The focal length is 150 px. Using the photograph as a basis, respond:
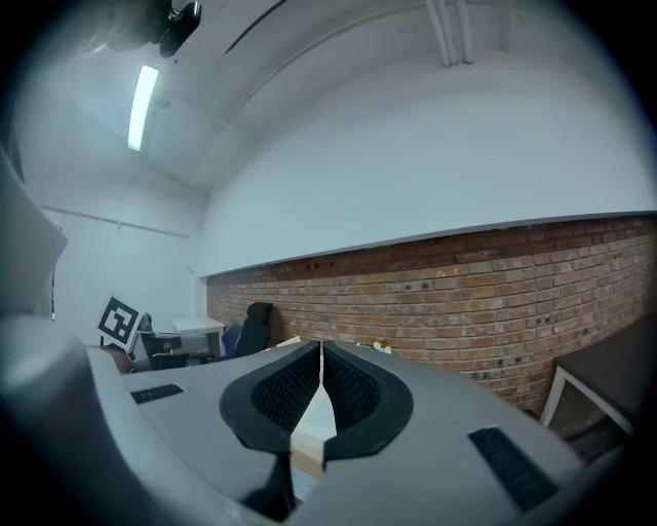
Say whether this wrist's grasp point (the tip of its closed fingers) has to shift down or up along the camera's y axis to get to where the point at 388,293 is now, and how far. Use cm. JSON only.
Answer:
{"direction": "down", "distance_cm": 10.3}

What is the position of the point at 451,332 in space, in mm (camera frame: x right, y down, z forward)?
(603, 329, 594)

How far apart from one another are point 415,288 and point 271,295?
1.109 meters

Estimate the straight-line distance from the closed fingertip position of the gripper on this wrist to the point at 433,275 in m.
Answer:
0.787

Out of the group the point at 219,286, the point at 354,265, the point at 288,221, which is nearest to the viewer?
the point at 354,265

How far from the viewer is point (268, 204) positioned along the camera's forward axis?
4.075ft

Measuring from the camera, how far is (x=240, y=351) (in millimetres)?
1120

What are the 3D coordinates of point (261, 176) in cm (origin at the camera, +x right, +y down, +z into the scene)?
(-66.3, -90.2, 139.8)

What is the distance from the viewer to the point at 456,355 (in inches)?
21.96

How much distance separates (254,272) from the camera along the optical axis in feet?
4.900

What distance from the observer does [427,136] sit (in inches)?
23.92

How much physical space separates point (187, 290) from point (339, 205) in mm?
2887

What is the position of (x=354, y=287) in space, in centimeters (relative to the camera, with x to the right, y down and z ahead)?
(16.9, 13.6, 90.5)

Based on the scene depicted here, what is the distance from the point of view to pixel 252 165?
5.166 feet

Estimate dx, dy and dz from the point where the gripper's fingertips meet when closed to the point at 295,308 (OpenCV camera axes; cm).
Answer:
(-22.7, 28.4, 103.0)

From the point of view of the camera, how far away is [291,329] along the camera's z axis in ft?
3.731

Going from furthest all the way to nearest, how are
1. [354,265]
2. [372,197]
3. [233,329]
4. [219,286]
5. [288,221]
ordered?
[219,286] → [233,329] → [288,221] → [354,265] → [372,197]

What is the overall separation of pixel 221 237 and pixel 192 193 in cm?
168.2

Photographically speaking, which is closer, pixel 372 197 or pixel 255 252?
pixel 372 197

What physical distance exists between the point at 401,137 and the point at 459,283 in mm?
842

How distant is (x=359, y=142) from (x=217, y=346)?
2.985 meters

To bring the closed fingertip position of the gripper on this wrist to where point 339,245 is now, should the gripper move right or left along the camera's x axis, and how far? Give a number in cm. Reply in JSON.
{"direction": "right", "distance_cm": 7.8}

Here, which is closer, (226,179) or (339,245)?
(339,245)

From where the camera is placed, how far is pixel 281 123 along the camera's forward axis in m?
1.380

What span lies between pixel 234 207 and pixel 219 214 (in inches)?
21.85

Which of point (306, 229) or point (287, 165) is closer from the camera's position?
point (306, 229)

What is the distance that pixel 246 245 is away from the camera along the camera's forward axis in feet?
4.465
